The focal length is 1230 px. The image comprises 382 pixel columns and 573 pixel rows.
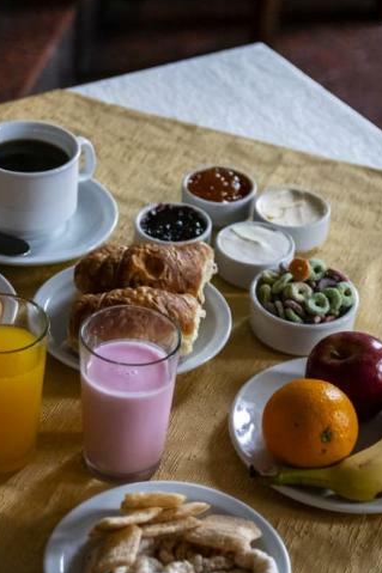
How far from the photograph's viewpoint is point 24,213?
1345 mm

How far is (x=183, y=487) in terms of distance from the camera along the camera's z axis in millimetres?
1050

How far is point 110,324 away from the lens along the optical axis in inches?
44.1

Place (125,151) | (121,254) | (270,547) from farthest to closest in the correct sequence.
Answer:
(125,151) > (121,254) > (270,547)

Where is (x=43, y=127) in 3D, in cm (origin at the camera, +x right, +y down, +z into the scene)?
(-17, -18, 140)

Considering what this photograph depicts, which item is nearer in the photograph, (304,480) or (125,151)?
(304,480)

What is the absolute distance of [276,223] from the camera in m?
1.43

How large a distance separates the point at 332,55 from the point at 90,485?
2747mm

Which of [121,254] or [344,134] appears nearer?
[121,254]

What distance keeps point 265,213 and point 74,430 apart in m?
0.41

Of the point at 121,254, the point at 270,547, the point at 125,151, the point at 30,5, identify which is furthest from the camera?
the point at 30,5

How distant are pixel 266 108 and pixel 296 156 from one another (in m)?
0.16

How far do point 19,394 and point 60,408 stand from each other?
4.7 inches

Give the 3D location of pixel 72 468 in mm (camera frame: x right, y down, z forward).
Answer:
(-107, 163, 1113)

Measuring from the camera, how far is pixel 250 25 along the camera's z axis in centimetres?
349

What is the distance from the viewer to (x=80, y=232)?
4.64 feet

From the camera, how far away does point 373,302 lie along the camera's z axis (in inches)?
54.0

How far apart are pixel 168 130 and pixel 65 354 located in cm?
53

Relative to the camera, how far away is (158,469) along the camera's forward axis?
3.66 feet

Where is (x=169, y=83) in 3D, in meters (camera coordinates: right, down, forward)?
(-0.03, -0.30, 1.80)

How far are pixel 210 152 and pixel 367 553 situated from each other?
2.34 feet

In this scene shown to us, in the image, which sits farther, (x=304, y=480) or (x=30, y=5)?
(x=30, y=5)

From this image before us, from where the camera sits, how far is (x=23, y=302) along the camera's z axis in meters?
1.12
